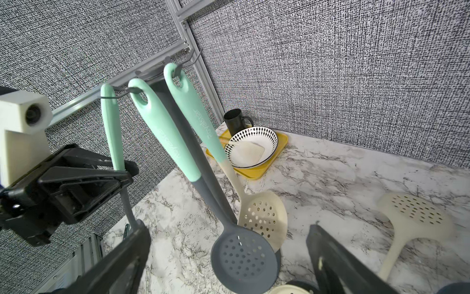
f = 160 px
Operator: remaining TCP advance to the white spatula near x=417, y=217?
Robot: 15.4 cm
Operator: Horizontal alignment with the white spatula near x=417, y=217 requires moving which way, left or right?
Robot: right
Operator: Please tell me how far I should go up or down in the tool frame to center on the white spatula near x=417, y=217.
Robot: down: 16.3 cm
